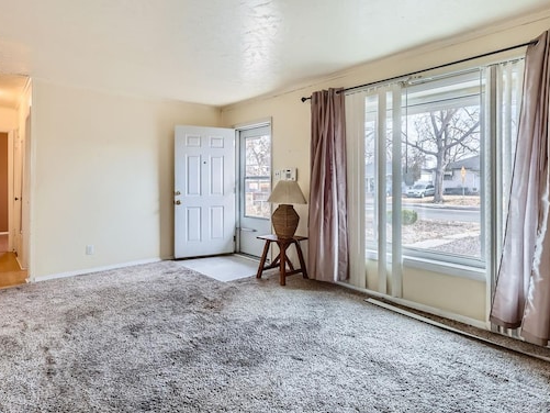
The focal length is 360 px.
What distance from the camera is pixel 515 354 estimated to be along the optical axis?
7.85 ft

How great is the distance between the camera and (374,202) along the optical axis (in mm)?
3575

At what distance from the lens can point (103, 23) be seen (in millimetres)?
2664

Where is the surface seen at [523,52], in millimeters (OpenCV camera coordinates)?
(1771, -1101, 2516)

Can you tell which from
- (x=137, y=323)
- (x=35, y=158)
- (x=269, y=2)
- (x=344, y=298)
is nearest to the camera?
(x=269, y=2)

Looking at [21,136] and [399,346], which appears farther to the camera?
[21,136]

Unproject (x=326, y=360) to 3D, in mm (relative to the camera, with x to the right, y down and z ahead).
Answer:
(331, 984, 2333)

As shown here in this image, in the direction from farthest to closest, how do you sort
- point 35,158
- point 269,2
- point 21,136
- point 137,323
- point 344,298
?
point 21,136
point 35,158
point 344,298
point 137,323
point 269,2

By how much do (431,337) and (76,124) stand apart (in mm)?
4481

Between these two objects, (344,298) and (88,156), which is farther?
(88,156)

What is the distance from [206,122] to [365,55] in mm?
3075

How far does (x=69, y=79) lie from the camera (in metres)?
4.22

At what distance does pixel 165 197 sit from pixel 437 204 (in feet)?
12.2

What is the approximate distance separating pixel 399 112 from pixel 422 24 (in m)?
0.83

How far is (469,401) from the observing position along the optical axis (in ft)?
6.19

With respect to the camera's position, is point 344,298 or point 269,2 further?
point 344,298

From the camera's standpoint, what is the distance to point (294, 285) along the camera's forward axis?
159 inches

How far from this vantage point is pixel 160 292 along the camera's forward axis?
12.4 feet

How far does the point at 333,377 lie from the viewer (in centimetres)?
213

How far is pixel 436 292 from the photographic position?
3149mm

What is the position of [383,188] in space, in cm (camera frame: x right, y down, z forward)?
(105, -18, 347)

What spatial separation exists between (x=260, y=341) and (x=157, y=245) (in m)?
3.09

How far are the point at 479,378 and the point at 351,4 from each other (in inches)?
96.0
